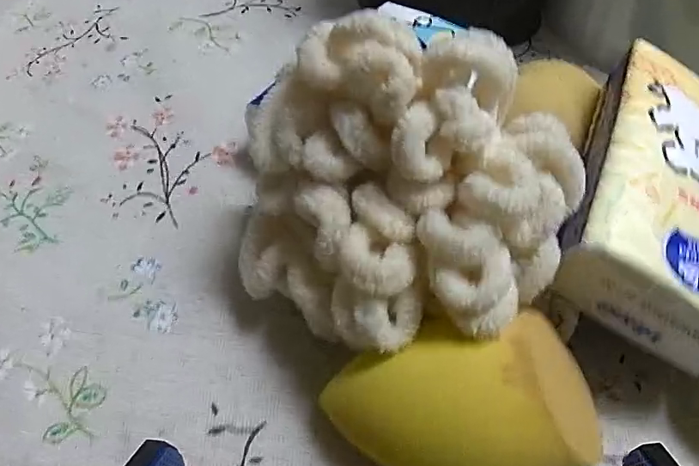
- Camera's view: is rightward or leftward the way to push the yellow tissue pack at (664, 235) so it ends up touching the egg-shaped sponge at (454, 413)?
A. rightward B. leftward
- B. leftward
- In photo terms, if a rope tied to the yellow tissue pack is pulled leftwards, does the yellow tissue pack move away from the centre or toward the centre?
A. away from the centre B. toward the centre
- B. toward the centre
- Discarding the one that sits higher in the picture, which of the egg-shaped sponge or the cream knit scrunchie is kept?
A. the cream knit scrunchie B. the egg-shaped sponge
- B. the egg-shaped sponge
